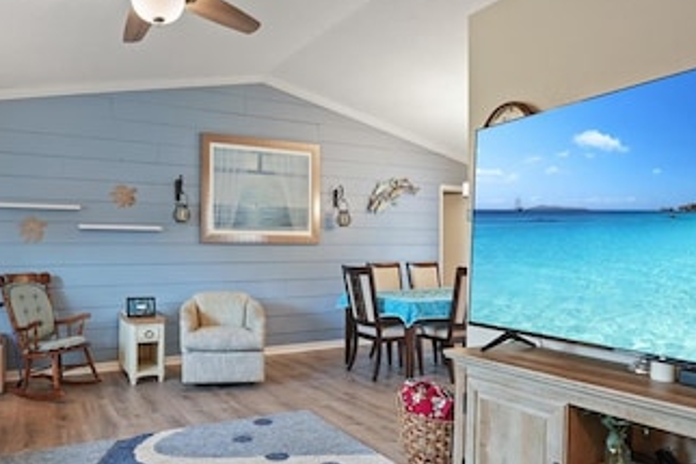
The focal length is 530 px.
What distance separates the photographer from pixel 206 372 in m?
4.21

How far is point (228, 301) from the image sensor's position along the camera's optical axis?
4.83m

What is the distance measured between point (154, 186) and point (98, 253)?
0.85 metres

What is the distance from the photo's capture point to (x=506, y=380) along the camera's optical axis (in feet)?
7.16

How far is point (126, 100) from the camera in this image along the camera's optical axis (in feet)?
15.8

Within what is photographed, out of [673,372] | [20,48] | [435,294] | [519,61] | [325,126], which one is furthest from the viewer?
[325,126]

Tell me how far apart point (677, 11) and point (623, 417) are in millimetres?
1528

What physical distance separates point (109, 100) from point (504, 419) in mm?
4290

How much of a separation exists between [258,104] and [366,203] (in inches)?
68.7

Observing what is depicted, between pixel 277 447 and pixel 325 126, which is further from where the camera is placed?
pixel 325 126

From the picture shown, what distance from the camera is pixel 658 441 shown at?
222cm

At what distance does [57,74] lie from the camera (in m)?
4.14

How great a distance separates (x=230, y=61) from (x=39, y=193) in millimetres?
2096

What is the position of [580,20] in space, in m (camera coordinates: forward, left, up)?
(2.61, -0.97, 0.92)

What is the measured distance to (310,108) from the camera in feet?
19.9

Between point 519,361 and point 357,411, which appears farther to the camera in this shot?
point 357,411

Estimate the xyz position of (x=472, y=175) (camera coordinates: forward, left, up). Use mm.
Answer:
(2765, -559, 264)

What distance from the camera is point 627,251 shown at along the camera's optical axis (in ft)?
6.92

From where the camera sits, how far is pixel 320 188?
6.09 meters

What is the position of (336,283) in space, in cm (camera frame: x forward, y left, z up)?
(621, 21, -61)

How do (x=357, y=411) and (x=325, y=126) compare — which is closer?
(x=357, y=411)

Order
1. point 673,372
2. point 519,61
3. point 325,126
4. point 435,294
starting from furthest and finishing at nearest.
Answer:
point 325,126, point 435,294, point 519,61, point 673,372

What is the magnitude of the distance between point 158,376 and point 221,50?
2874mm
